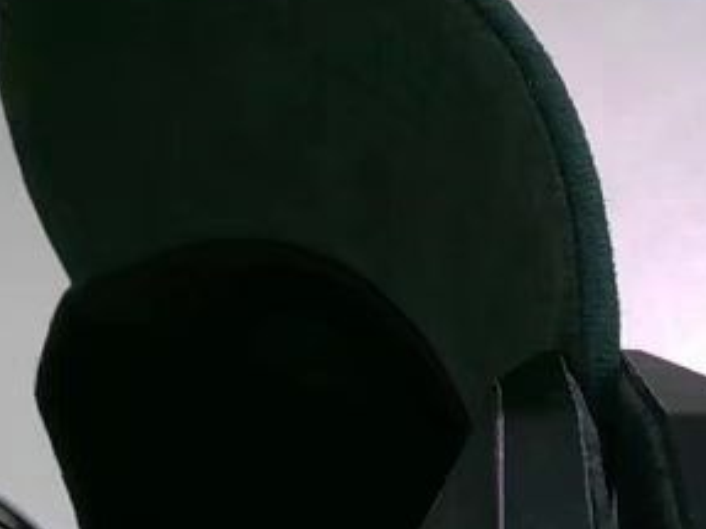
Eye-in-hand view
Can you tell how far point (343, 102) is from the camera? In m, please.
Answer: 0.139
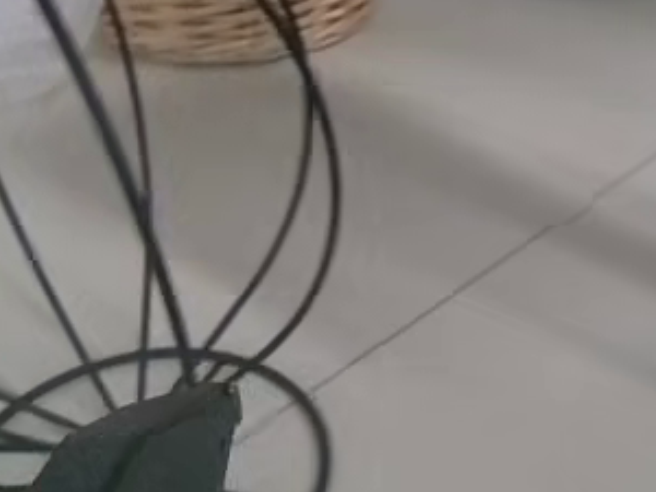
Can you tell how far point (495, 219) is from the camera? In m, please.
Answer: 0.403
